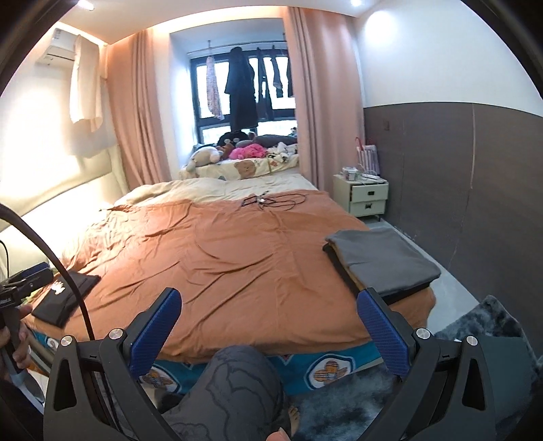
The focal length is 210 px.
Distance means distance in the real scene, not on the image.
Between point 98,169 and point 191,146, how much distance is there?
3.392 feet

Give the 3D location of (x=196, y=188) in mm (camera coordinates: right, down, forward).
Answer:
(-451, -249, 1235)

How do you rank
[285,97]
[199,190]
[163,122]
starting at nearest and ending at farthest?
[199,190]
[163,122]
[285,97]

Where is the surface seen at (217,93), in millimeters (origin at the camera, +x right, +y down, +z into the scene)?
(-579, -1439, 1927)

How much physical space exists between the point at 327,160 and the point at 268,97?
1.028 metres

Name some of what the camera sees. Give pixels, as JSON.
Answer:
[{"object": "cream nightstand", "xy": [365, 197]}, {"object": "orange duvet", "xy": [217, 258]}, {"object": "teal bed skirt", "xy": [316, 370]}]

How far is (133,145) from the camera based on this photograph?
169.3 cm

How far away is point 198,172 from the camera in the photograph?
1.765m

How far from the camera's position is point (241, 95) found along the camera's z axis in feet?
6.628

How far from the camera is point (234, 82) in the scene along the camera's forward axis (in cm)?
194.8

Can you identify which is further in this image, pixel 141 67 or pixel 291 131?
pixel 291 131

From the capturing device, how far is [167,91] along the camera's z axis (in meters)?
1.547

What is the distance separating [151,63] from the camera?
1372mm

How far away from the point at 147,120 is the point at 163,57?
2.208 ft

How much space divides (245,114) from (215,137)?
463mm

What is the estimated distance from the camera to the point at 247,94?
6.694 feet

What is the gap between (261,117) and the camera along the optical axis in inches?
89.77

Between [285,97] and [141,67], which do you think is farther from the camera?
[285,97]
